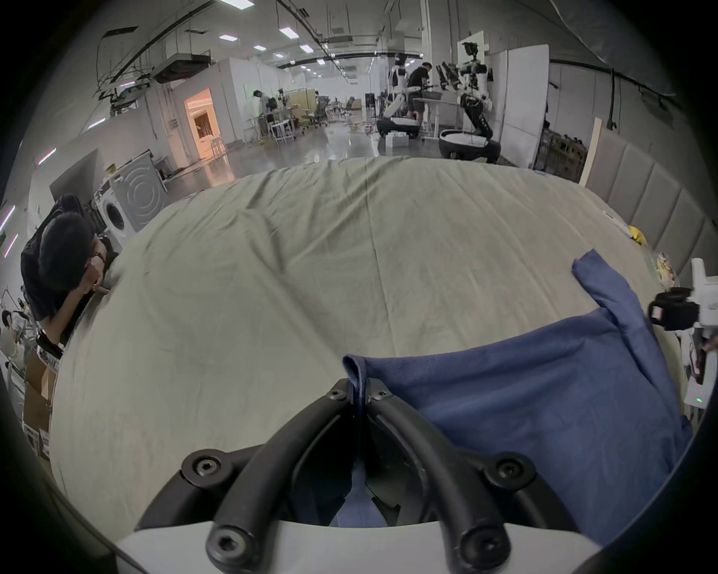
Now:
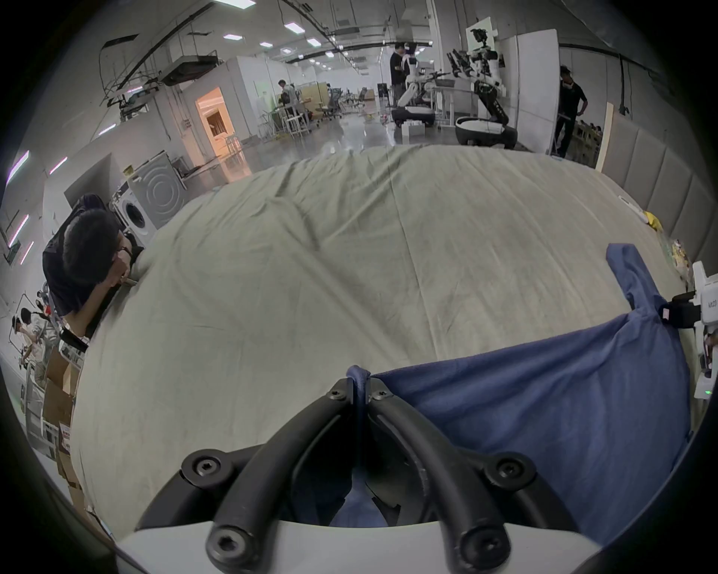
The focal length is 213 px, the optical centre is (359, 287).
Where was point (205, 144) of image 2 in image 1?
[191, 145]
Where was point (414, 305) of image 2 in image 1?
[381, 338]
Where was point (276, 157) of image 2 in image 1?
[260, 162]
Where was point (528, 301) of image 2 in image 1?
[508, 331]
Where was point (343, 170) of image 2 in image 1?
[319, 182]
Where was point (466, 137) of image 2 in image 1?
[449, 150]
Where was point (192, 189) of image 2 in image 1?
[173, 192]
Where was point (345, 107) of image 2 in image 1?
[331, 115]
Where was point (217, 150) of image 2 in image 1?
[201, 153]
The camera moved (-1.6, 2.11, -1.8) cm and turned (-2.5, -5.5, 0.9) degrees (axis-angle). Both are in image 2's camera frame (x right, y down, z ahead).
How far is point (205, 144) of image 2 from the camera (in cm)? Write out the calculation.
In image 1: (191, 145)
Lens distortion: too large to triangulate
Depth by eye ≈ 444.4 cm
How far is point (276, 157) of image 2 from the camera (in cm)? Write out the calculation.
In image 1: (260, 162)
Lens distortion: too large to triangulate
Depth by eye ≈ 299.6 cm
